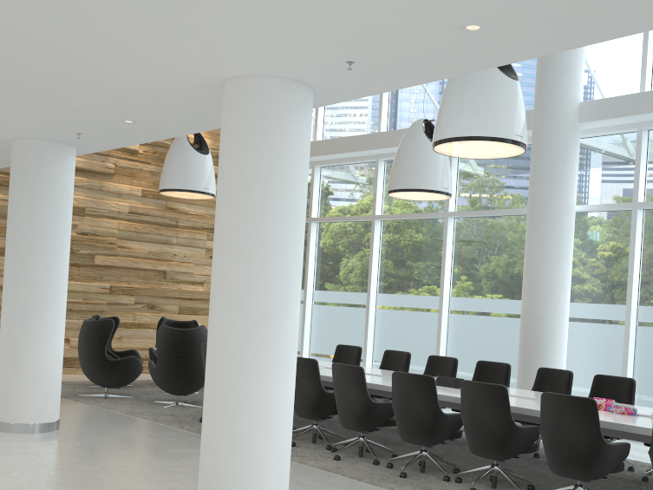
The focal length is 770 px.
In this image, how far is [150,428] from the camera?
8.66 meters

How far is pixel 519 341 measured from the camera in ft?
35.9

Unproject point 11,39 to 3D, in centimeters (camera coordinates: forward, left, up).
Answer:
(495, 199, 129)

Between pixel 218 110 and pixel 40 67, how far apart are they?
4.83 ft

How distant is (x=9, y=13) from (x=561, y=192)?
8028 mm

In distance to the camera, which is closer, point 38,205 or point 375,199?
point 38,205

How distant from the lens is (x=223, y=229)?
5.40 meters

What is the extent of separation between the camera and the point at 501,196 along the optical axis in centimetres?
1233

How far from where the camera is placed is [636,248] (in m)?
10.5

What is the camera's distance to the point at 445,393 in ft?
24.9

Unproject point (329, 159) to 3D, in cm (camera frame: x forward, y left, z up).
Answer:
(1472, -5, 161)

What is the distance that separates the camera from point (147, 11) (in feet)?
14.2

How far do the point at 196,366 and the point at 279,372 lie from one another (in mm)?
5273

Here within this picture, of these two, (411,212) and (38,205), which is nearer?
(38,205)

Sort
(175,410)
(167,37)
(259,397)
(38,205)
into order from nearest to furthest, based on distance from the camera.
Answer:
(167,37)
(259,397)
(38,205)
(175,410)

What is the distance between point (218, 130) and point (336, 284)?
4077 mm

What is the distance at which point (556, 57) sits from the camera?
10.9 meters

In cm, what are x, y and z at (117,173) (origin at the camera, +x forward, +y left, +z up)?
(1431, 386, 132)

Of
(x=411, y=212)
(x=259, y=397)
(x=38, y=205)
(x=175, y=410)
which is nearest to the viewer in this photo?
(x=259, y=397)

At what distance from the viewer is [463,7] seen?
4.00 meters

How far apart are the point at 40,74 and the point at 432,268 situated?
8548mm

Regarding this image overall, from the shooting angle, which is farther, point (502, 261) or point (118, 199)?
point (118, 199)

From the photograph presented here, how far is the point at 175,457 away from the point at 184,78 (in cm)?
362
